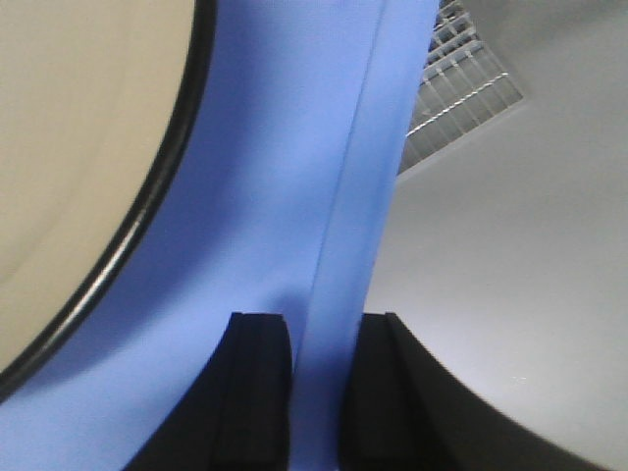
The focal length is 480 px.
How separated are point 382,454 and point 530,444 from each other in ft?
0.067

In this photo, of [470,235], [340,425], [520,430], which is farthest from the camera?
[470,235]

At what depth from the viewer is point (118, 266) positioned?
0.093m

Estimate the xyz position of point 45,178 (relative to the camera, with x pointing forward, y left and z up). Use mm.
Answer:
(131, 72, 11)

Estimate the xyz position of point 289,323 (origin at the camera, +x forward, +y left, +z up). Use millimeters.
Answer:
(133, 6, -28)

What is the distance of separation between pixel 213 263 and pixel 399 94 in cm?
7.3

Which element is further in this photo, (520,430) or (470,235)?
(470,235)

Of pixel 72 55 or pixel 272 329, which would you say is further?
pixel 72 55

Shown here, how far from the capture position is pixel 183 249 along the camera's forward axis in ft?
0.479

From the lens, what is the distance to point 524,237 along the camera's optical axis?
0.919 metres

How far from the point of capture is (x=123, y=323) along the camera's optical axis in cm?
14.3

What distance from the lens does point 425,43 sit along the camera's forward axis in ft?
0.398

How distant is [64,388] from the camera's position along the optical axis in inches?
5.52

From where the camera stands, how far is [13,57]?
0.141 metres

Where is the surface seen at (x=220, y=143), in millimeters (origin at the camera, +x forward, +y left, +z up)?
(149, 29, 23)

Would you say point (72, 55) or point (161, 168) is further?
point (72, 55)

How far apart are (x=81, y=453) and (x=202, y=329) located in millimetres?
47

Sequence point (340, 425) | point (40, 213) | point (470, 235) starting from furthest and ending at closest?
point (470, 235) > point (40, 213) > point (340, 425)

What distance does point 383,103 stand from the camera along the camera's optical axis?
0.111 meters

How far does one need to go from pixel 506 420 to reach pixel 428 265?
870 mm

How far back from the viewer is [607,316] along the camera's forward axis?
0.983 meters

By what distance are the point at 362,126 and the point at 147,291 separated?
82 mm
